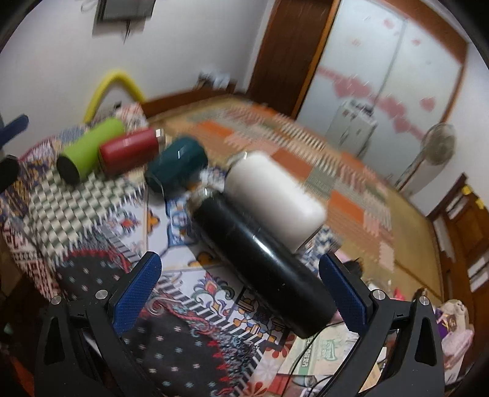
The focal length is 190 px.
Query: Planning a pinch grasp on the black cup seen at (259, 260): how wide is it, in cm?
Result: Around 5.4 cm, I'd say.
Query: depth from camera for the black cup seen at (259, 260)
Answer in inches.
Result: The black cup seen at (259, 260) sits about 6.9 in away.
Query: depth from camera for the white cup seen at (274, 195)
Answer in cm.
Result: Its depth is about 21.7 cm.
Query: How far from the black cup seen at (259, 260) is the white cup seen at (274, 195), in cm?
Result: It's about 7.9 cm.
